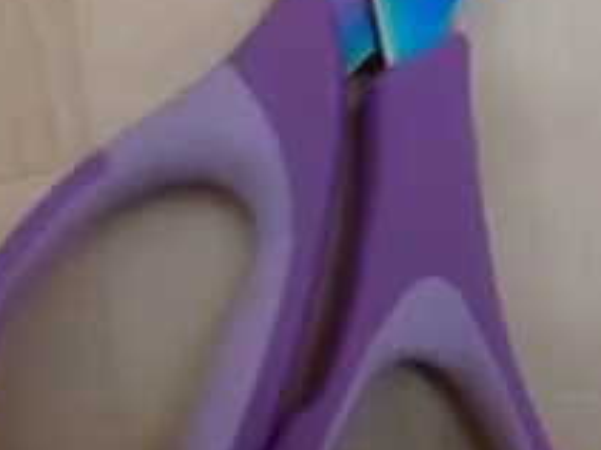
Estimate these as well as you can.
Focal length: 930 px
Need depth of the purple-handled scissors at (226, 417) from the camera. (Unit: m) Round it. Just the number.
0.11

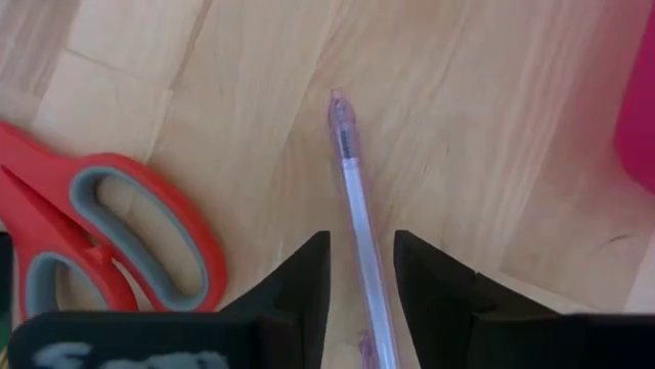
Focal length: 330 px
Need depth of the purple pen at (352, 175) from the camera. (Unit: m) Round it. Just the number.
0.12

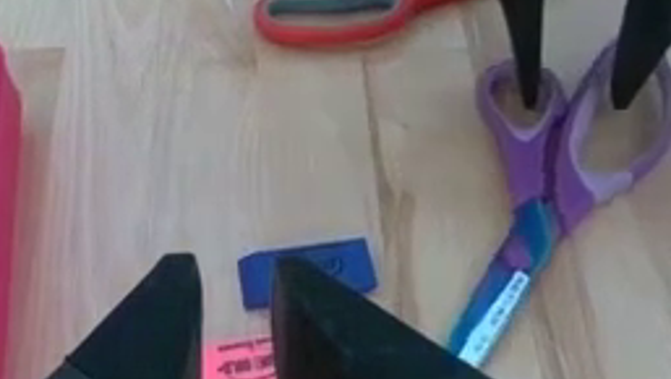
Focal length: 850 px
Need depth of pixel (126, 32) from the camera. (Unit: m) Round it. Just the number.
0.40

